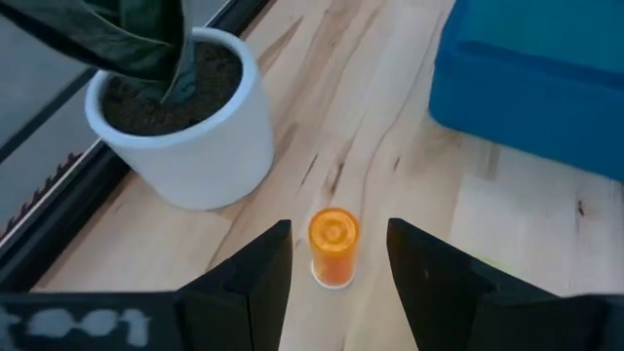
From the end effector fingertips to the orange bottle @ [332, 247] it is 2.8 centimeters.
